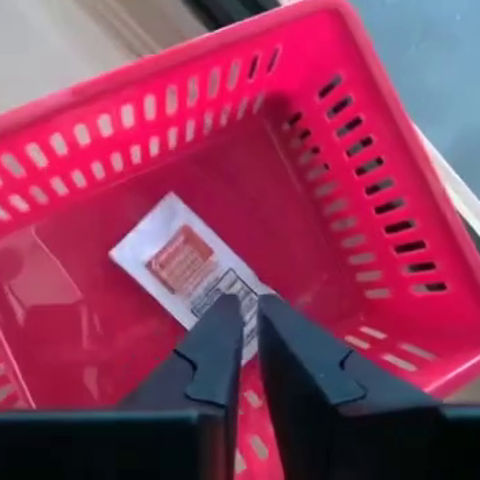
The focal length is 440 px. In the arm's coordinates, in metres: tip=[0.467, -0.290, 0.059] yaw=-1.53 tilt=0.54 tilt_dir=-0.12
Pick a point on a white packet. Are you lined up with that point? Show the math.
White packet: at (173, 255)
Going straight down, the gripper lands at: (225, 310)
Offset right in the image ≈ -0.019 m
Offset up in the image ≈ 0.019 m
Image right, in the arm's axes = (cos(yaw), sin(yaw)) = (cos(-1.53), sin(-1.53)) = (0.041, -0.999)
Image up, in the arm's axes = (-sin(yaw), cos(yaw)) = (0.999, 0.041)
Move = offset right · image right + offset up · image up = -0.019 · (0.041, -0.999) + 0.019 · (0.999, 0.041) = (0.018, 0.020) m
Goal = tip + move = (0.467, -0.290) + (0.018, 0.020) = (0.485, -0.270) m
Length of the move = √(0.018² + 0.020²) = 0.027 m
Lined up (within 0.02 m)? 0.027 ≥ 0.02, so no
